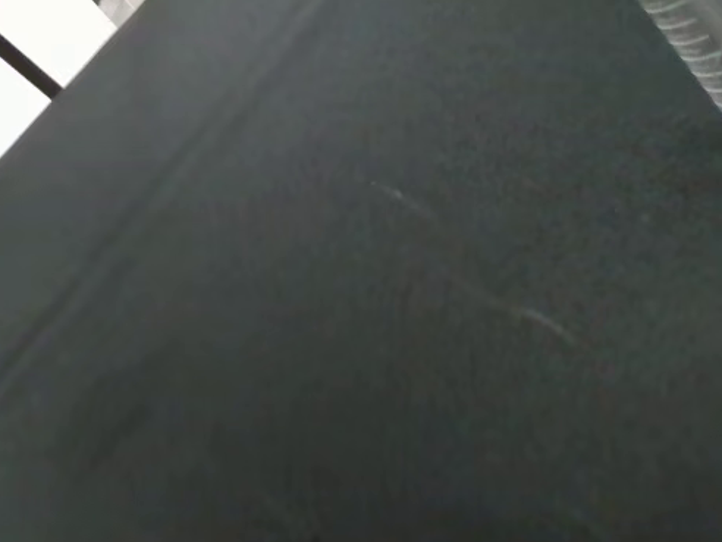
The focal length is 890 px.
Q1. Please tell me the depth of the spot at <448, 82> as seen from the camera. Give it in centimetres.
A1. 35.2 centimetres

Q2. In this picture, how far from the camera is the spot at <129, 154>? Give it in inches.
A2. 19.3 inches

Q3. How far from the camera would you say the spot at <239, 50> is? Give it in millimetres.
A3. 503 millimetres

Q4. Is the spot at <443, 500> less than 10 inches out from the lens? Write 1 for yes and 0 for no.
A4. 1

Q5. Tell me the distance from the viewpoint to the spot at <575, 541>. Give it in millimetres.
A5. 192 millimetres

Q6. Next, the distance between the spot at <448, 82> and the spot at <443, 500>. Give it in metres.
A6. 0.187 metres

